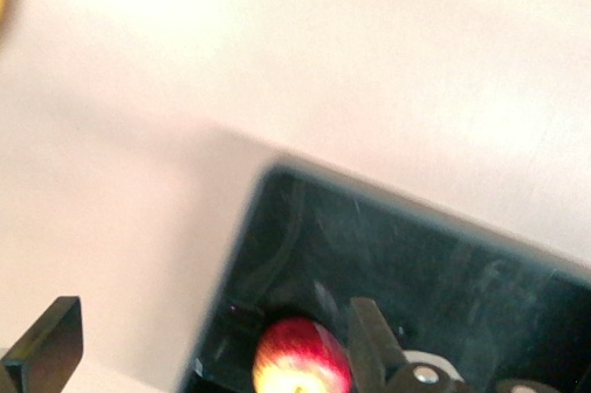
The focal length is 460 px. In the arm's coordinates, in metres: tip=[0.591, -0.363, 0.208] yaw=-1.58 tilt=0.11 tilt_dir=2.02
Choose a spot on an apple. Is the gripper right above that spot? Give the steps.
Apple: pixel (301, 365)
Where the gripper would land: (257, 190)
Gap right in the picture ≈ 0.034 m
Gap up in the picture ≈ -0.117 m
Picture right, in the arm's axes = (cos(yaw), sin(yaw)) = (cos(-1.58), sin(-1.58)) = (-0.009, -1.000)
Picture up, in the arm's axes = (-sin(yaw), cos(yaw)) = (1.000, -0.009)
Move = gap right · picture right + gap up · picture up = 0.034 · (-0.009, -1.000) + (-0.117) · (1.000, -0.009) = (-0.117, -0.033) m
Target = tip + move = (0.591, -0.363) + (-0.117, -0.033) = (0.474, -0.396) m
Distance to move = √((-0.117)² + (-0.033)²) = 0.122 m
Lined up (within 0.02 m)? 0.122 ≥ 0.02, so no
